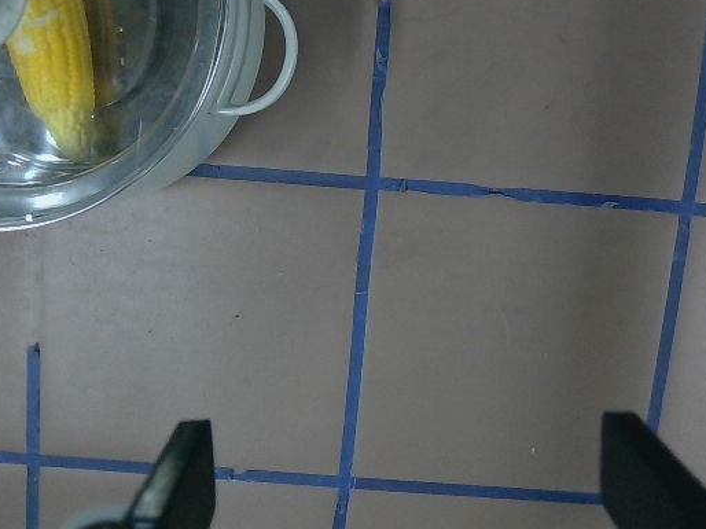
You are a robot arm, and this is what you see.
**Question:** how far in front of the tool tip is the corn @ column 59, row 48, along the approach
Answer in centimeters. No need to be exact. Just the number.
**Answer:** 22

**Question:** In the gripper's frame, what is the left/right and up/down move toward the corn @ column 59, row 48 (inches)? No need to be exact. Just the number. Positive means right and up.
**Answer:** [-7, 5]

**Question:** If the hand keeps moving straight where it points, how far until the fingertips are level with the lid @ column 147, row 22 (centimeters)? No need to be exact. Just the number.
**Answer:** 26

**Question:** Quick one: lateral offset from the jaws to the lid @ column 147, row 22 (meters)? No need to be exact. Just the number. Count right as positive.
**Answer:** -0.15

